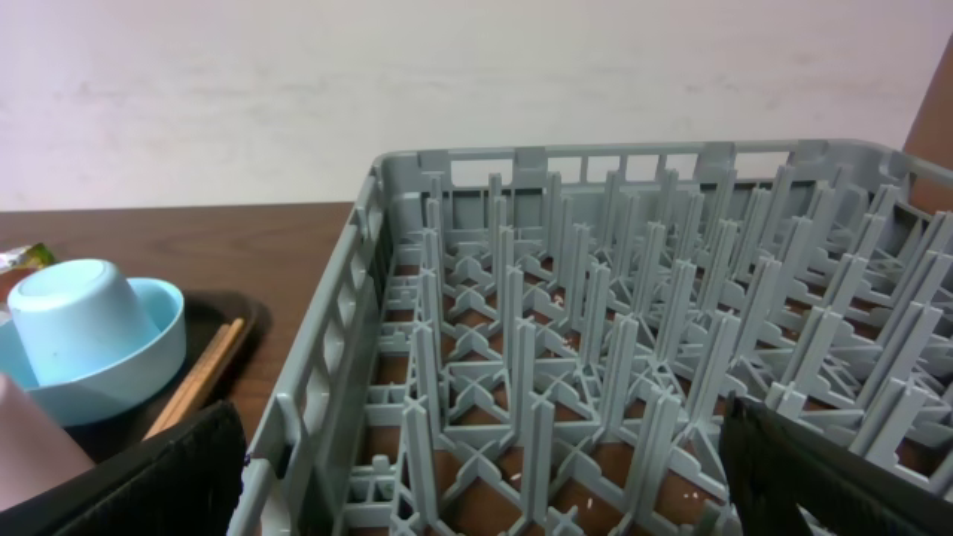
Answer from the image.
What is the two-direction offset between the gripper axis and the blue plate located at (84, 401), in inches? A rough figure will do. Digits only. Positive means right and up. (-9, -5)
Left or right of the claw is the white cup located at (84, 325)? left
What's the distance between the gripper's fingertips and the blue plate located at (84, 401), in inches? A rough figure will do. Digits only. 12
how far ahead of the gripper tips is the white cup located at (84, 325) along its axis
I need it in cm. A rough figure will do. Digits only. 17
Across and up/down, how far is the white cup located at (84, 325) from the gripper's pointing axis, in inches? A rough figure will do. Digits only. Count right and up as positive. (-9, -3)
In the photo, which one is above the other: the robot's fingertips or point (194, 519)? the robot's fingertips
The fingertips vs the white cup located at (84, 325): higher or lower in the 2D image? lower
